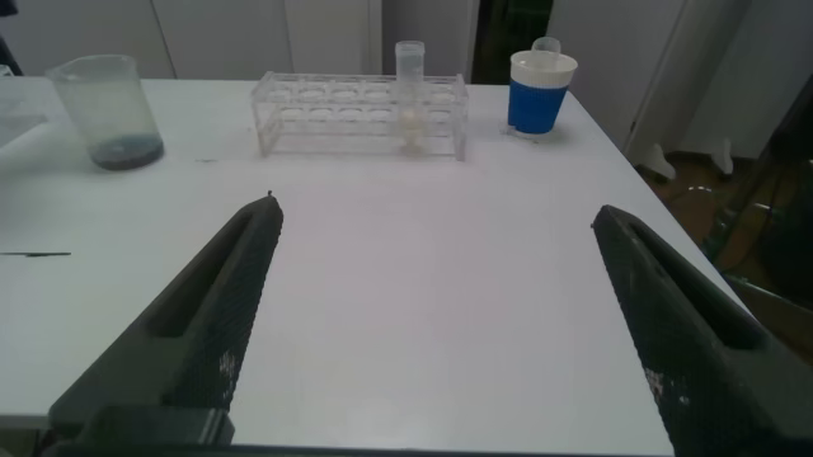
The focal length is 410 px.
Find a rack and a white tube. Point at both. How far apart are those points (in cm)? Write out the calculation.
Rack: at (360, 113), depth ≈ 49.6 cm
White tube: at (409, 94), depth ≈ 46.3 cm
Offset across the image ≈ 6.0 cm
Depth offset = 49.6 - 46.3 = 3.3 cm
Total distance = sqrt(offset across the image^2 + depth offset^2) = sqrt(6.0^2 + 3.3^2) = 6.8 cm
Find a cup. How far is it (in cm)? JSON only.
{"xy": [540, 93], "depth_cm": 48.6}
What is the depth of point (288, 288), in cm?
32.7
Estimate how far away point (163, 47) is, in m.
1.327
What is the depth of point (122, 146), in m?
0.438
